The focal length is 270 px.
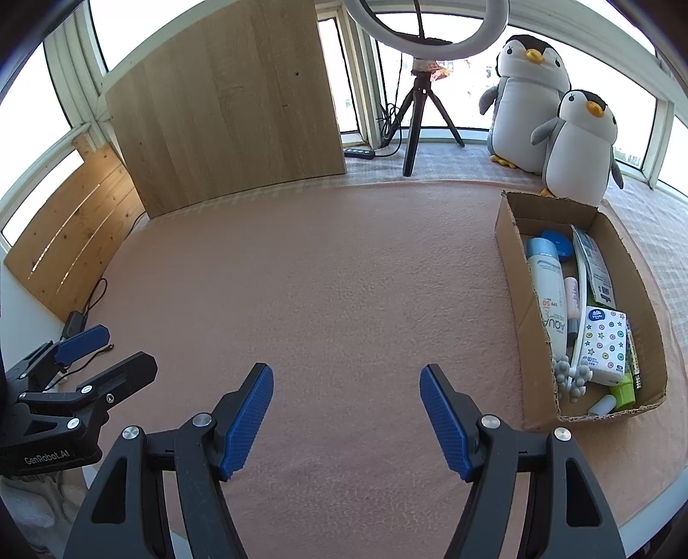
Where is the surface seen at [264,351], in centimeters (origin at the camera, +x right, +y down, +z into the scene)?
(-8.6, 5.7, 26.8)

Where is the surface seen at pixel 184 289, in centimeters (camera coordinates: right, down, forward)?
(-24.7, -1.4, 35.5)

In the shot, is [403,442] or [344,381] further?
[344,381]

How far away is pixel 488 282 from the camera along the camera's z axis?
26.4 cm

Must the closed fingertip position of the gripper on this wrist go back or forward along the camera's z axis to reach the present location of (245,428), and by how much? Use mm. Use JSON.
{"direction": "back", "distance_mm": 54}

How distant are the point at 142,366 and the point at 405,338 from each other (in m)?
0.218

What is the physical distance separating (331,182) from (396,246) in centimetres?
20.3

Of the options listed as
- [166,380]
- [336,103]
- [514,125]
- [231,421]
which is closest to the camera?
[231,421]

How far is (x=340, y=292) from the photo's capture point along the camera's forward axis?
0.965ft

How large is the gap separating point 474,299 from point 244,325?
0.257 meters

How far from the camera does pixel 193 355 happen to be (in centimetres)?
28.1

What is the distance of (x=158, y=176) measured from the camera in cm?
46.7

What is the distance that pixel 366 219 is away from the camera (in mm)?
359

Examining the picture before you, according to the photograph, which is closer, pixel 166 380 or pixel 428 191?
pixel 166 380

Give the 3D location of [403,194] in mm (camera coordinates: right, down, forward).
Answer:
(89, -161, 380)

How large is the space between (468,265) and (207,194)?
1.765 feet

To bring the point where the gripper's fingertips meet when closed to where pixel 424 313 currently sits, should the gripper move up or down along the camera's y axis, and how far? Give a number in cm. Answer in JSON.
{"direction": "up", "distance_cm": 2.1}

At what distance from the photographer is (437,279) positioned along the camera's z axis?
279 millimetres

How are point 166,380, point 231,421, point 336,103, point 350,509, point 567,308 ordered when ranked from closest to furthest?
1. point 231,421
2. point 350,509
3. point 567,308
4. point 166,380
5. point 336,103

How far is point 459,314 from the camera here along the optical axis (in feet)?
0.823

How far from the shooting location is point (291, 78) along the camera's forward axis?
0.324m

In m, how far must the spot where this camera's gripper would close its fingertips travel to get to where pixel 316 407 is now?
0.118

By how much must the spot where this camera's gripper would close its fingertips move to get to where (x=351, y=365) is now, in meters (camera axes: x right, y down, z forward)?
(0.005, 0.026, 0.114)

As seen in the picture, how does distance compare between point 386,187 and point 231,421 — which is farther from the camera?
point 386,187

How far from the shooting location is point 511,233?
0.760ft

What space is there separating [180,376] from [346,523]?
0.244m

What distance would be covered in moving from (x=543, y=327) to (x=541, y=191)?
1.102ft
